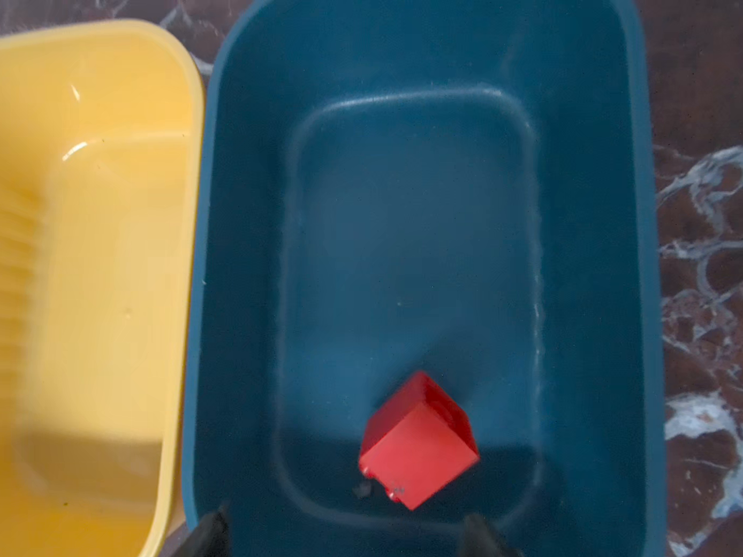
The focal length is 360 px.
(1) Which direction should the gripper move sideways to give the studs-up red brick at 419,449 a wide berth?
[A] left
[B] right
Solution: [A]
(2) Hey, if I nudge the gripper 110 millimeters forward, are the fingertips going to end up short of the studs-up red brick at 419,449?
[A] Yes
[B] No
Solution: [B]
(3) As pictured, is the teal container at 426,223 to the left or the right of the gripper fingers?
[A] left
[B] right
Solution: [B]
